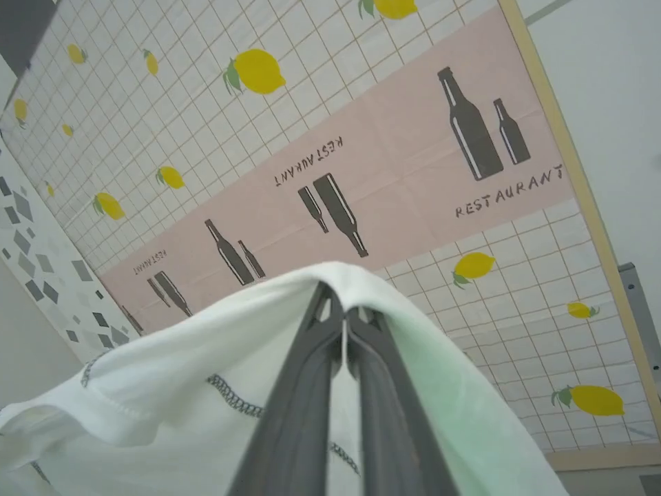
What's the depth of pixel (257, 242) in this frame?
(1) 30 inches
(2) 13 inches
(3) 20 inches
(1) 30 inches
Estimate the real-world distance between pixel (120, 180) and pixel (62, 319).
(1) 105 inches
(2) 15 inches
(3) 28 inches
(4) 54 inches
(3) 28 inches
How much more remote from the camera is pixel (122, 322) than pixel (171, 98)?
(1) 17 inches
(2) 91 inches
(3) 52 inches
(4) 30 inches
(1) 17 inches
